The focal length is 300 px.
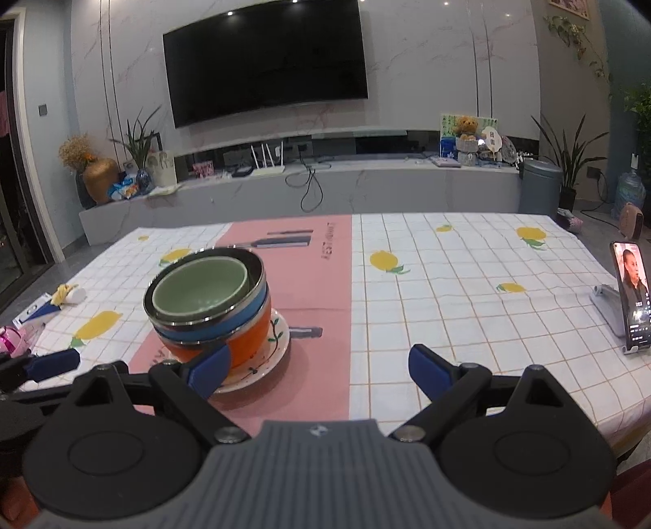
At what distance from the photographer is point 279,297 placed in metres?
0.433

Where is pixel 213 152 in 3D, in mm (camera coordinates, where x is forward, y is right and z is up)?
(1789, -708, 796)

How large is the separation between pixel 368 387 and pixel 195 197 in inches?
66.83

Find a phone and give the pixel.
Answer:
(633, 293)

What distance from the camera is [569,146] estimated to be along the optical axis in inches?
52.28

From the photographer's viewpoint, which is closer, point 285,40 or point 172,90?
point 285,40

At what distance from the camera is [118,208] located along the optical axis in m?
1.752

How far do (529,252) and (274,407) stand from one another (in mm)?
504

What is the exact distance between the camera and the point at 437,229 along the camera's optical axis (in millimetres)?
583

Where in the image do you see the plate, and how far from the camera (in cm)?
[281, 346], 31.2 cm

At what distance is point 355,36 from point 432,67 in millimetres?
473

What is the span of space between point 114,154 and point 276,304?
88.41 inches

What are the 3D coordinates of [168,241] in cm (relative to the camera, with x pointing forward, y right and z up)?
(67.5, -37.5, 8.2)

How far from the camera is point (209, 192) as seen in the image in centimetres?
164.7

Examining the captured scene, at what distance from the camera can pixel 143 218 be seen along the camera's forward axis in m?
1.771

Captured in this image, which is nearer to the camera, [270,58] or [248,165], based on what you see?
[270,58]

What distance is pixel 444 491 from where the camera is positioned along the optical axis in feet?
0.125

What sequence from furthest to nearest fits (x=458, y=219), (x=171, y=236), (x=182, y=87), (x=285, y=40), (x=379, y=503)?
(x=182, y=87)
(x=285, y=40)
(x=171, y=236)
(x=458, y=219)
(x=379, y=503)

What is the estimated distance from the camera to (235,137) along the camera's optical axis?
5.596 feet
